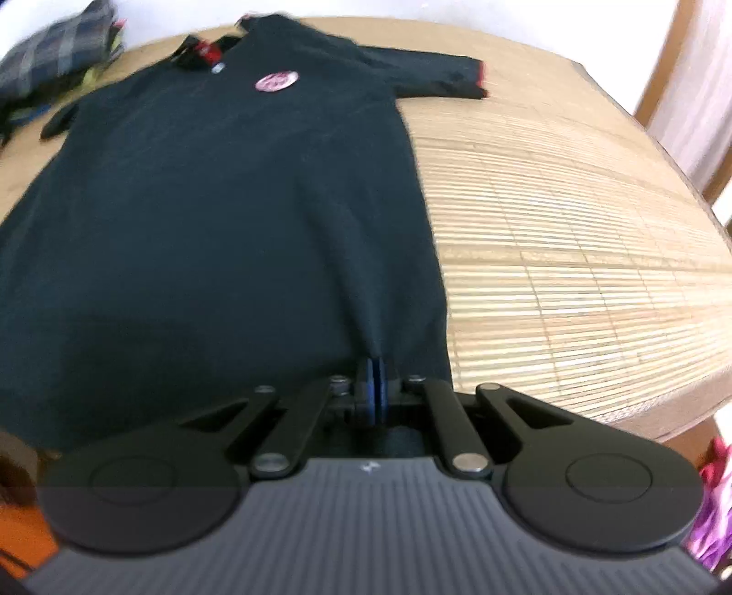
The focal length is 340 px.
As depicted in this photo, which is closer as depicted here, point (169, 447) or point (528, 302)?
point (169, 447)

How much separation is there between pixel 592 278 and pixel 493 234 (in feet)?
0.288

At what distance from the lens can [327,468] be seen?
6.1 centimetres

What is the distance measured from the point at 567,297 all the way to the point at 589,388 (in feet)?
0.223

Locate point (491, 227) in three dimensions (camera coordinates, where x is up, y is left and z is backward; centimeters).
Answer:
(6.0, -8.9, -24.8)

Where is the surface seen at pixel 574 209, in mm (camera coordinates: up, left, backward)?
(91, -190, -278)

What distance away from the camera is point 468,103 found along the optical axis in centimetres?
36.6

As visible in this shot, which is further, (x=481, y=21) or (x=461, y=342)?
(x=481, y=21)

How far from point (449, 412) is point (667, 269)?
0.326m

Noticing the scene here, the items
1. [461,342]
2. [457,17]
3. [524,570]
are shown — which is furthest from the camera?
[457,17]

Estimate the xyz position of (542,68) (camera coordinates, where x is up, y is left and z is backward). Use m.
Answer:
(0.469, -0.333, -0.499)

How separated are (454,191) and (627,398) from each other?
0.674ft

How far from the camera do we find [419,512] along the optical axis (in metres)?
0.049

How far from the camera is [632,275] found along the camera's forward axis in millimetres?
237

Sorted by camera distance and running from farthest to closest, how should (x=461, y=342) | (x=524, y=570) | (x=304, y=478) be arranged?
1. (x=461, y=342)
2. (x=304, y=478)
3. (x=524, y=570)

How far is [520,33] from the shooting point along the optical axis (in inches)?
22.37

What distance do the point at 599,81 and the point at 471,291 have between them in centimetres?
92.7

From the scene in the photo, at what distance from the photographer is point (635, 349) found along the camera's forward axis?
19.8cm

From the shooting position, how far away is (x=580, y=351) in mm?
195

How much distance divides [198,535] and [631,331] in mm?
276

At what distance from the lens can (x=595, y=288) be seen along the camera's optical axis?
0.737ft

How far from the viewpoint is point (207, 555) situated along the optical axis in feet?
0.124

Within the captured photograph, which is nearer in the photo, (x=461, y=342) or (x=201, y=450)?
(x=201, y=450)
